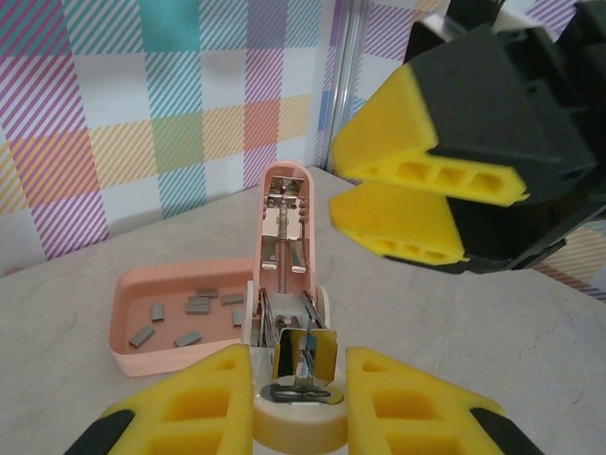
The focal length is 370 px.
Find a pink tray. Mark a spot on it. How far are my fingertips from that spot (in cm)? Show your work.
Where the fingertips would meet: at (300, 369), depth ≈ 9.3 cm
Pink tray: at (171, 283), depth ≈ 46.5 cm
Forward = object depth - fingertip depth = 46.5 - 9.3 = 37.2 cm
Right of the fingertips ≈ -15.8 cm
Down from the fingertips ≈ 3.4 cm
Straight-line distance = sqrt(forward^2 + right^2 + down^2) = sqrt(37.2^2 + (-15.8)^2 + 3.4^2) = 40.6 cm
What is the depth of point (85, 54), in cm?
44.2
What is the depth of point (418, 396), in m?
0.066
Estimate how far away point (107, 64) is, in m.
0.464
